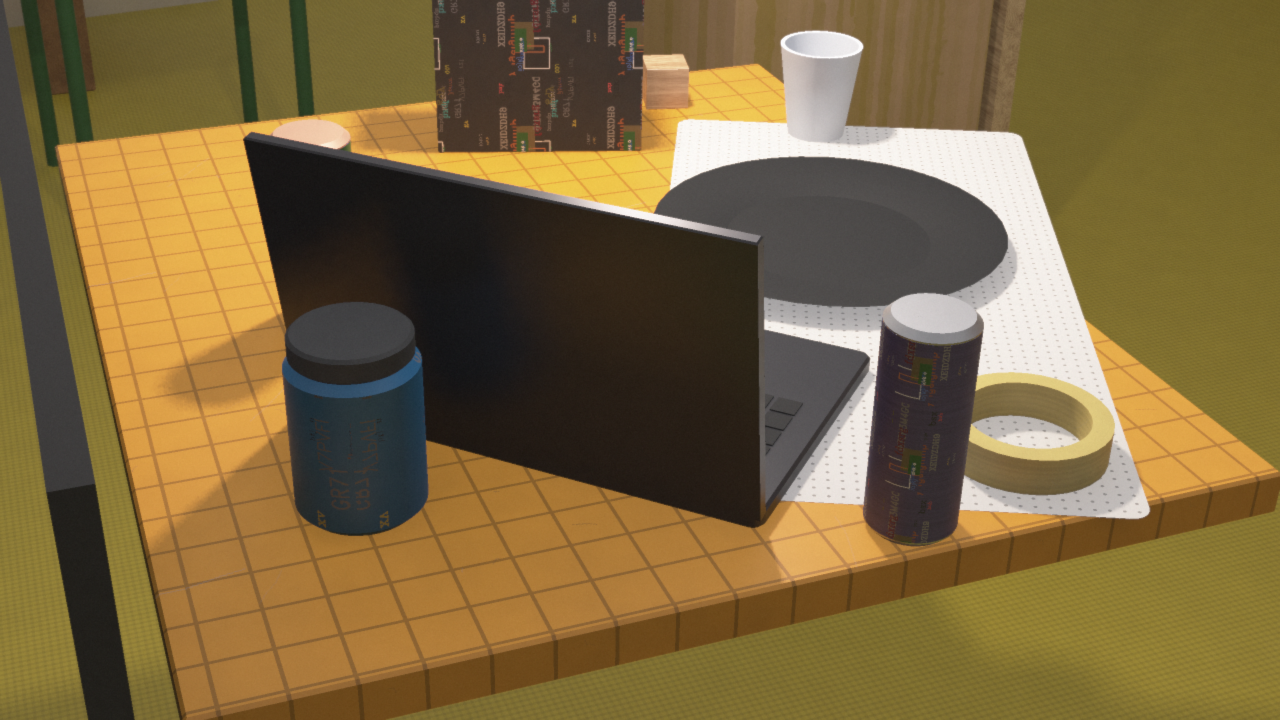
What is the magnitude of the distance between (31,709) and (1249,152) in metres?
2.522

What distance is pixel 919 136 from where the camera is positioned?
1465mm

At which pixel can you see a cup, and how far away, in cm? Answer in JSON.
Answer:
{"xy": [819, 83], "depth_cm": 141.6}

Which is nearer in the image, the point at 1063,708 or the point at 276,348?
the point at 276,348

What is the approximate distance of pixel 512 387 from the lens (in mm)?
963

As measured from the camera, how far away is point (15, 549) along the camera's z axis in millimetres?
2146

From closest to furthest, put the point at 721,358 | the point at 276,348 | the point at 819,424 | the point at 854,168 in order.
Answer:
1. the point at 721,358
2. the point at 819,424
3. the point at 276,348
4. the point at 854,168

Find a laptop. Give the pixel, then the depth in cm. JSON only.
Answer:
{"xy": [563, 326], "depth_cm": 91.7}

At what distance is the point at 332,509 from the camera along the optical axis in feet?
3.035

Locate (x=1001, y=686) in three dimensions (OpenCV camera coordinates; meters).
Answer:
(0.414, 0.374, 1.951)

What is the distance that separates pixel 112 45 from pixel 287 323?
3020mm

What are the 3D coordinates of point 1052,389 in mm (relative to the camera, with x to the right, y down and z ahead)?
(253, 18, 1046)

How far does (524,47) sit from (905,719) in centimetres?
92.4

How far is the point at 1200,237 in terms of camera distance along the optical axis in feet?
9.902

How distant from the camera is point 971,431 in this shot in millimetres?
1001

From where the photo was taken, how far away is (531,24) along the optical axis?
1.365 m

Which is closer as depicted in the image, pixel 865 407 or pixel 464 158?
pixel 865 407

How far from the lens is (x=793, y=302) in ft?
3.808

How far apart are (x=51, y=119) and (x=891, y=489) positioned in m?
2.600
